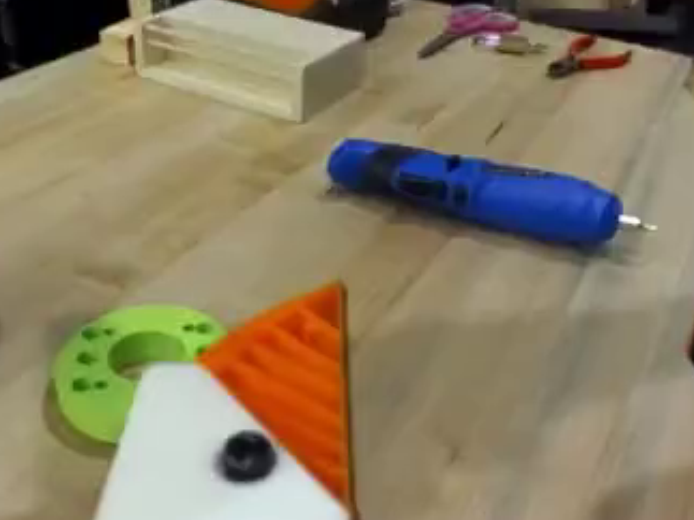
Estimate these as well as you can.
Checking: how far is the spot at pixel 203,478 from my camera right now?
Roughly 5.2 in.
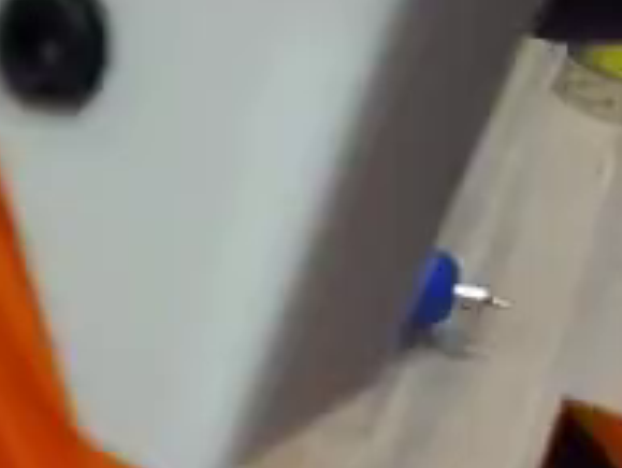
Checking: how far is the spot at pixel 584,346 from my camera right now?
Roughly 22.8 in.
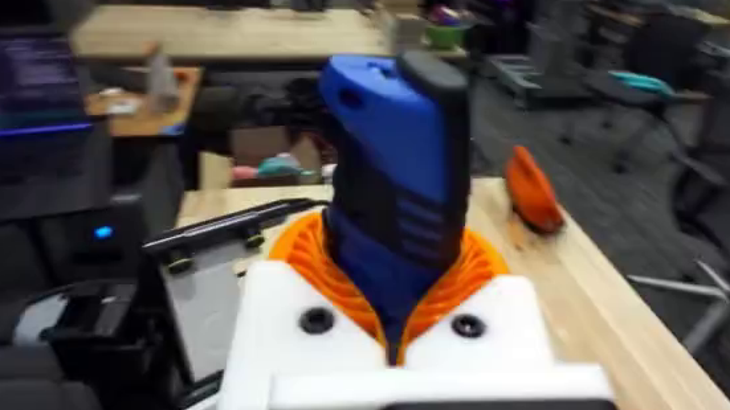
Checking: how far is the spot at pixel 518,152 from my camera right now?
Roughly 40.1 in.
